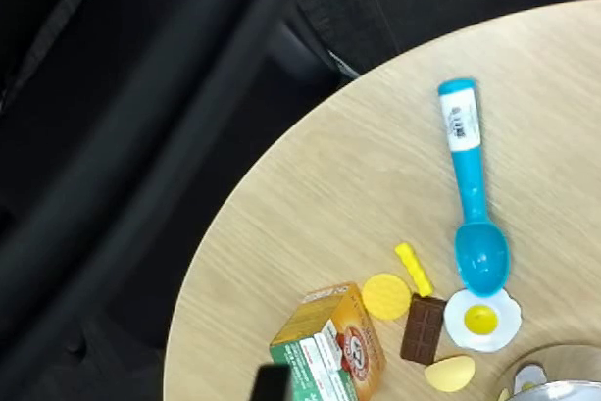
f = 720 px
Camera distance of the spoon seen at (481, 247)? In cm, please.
About 61.3 cm.

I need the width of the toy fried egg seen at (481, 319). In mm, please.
About 69 mm.

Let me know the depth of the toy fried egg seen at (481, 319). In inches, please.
About 25.8 in.

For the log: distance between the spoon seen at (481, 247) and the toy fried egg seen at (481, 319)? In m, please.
About 0.076 m.

